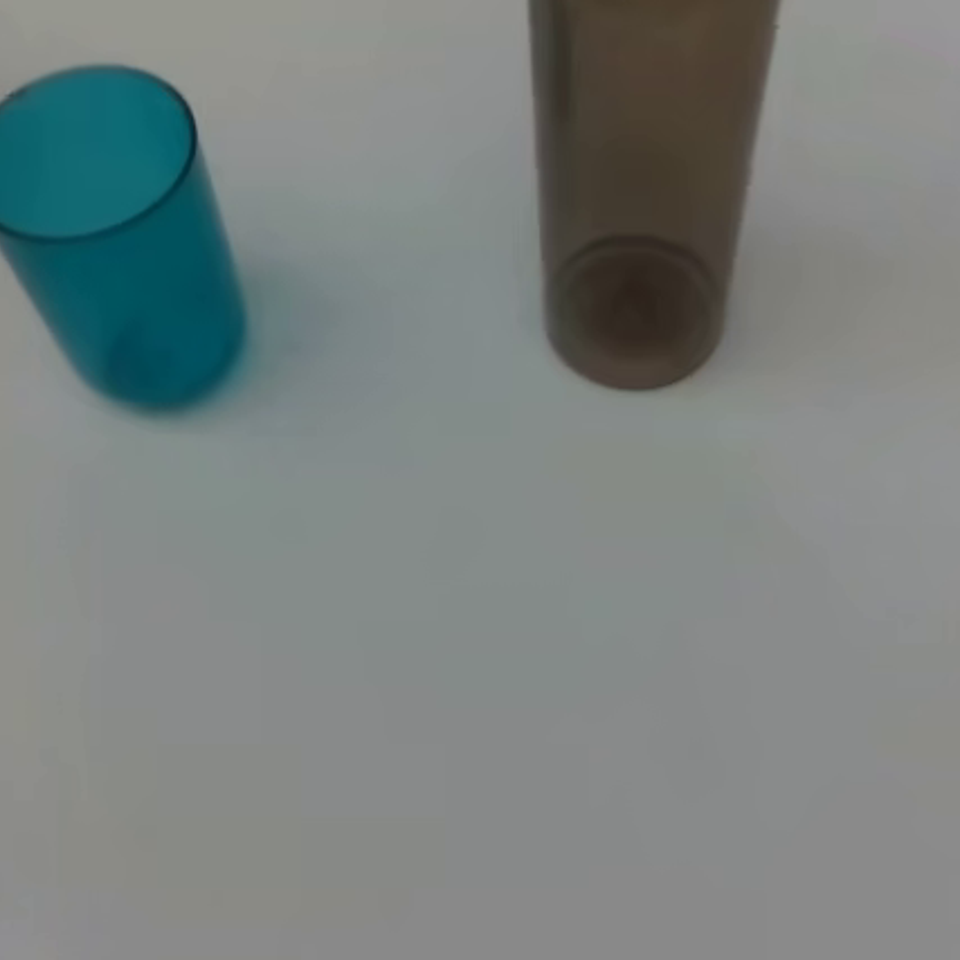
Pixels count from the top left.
- Depth reading at the bottle? Reply in plain English.
- The bottle lies at roughly 35.1 centimeters from the camera.
- Find the true width of the teal cup. Reply in plain English.
- Width-wise, the teal cup comes in at 6.4 centimeters.
- Roughly how long would you say the teal cup is? Reply in plain English.
- Based on the photo, the length of the teal cup is estimated at 11.2 centimeters.
- How far into the scene is the teal cup, counting from the camera? Reply in plain English.
- The teal cup lies at roughly 38.4 centimeters from the camera.
